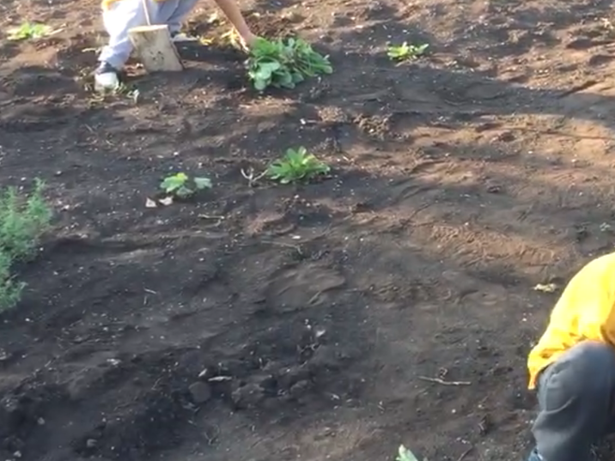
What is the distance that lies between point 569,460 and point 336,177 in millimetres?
2435

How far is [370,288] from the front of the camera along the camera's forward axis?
444cm

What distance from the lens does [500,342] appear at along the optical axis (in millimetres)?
4032

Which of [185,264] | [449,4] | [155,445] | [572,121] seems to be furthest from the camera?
[449,4]

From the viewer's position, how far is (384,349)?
4069 mm

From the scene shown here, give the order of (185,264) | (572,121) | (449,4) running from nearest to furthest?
(185,264), (572,121), (449,4)

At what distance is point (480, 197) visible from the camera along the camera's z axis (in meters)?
5.06

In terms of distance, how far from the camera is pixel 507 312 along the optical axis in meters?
4.21

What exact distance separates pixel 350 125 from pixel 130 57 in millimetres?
1580

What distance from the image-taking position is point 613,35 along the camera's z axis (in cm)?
681

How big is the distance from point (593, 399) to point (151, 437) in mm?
1456

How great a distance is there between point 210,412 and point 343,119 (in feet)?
7.99

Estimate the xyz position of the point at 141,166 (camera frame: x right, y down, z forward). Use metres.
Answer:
(-0.77, -0.29, 5.57)

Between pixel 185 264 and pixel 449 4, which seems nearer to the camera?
pixel 185 264

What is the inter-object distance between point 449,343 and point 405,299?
347 mm

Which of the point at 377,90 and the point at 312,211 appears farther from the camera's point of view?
the point at 377,90

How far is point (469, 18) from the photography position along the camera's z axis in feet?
23.3

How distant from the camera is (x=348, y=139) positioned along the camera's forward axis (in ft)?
18.9

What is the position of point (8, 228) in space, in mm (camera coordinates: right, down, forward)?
(-1160, -7, 4728)

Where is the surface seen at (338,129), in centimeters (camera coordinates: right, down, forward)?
(16, -50, 587)

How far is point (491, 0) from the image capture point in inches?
289

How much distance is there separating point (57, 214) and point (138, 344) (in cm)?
118

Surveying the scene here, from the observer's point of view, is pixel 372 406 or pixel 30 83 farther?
pixel 30 83
